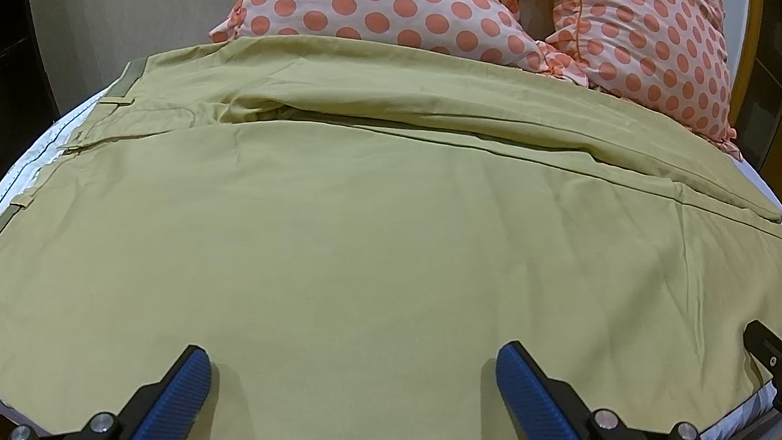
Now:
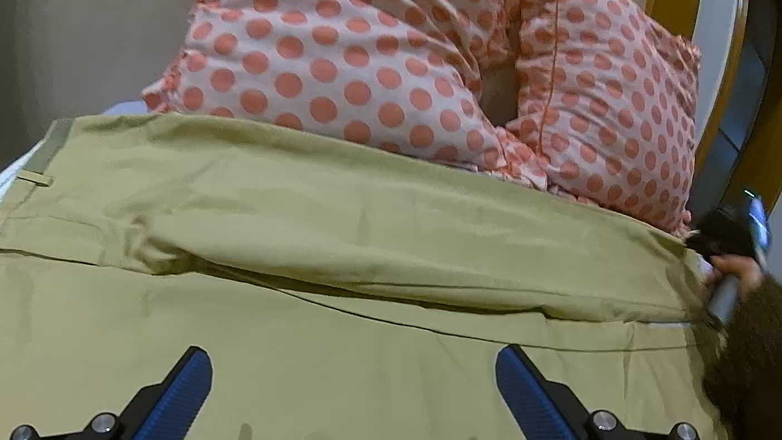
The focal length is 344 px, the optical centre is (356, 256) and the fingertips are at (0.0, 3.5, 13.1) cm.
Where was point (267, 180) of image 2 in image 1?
[335, 74]
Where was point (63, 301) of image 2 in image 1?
[155, 154]
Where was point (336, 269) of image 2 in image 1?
[400, 101]
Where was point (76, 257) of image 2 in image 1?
[167, 128]
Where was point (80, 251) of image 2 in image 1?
[171, 125]
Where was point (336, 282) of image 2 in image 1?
[401, 115]
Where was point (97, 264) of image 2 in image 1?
[188, 128]
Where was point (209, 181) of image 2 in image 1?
[284, 74]
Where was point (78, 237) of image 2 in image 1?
[168, 117]
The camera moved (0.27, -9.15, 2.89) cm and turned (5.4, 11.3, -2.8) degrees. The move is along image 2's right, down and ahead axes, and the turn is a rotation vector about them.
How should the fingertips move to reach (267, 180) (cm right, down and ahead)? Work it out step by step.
Same point in image 1: (335, 74)
Lens distortion: too large to triangulate
Estimated depth: about 29.4 cm
Right of the camera: about -7.9 cm
Down from the camera: about -6.8 cm
From the fingertips = (right, down, depth) - fingertips = (-7.9, -6.8, 29.4) - (0.0, 3.5, 13.1) = (-7.9, -10.3, 16.3) cm
Is that point where the fingertips would close? no
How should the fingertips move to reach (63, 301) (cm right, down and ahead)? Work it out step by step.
Same point in image 1: (155, 154)
Lens distortion: too large to triangulate
Estimated depth: about 15.6 cm
Right of the camera: about -18.5 cm
Down from the camera: about 2.8 cm
From the fingertips = (right, down, depth) - fingertips = (-18.5, 2.8, 15.6) - (0.0, 3.5, 13.1) = (-18.5, -0.7, 2.5) cm
Is that point where the fingertips would close? no
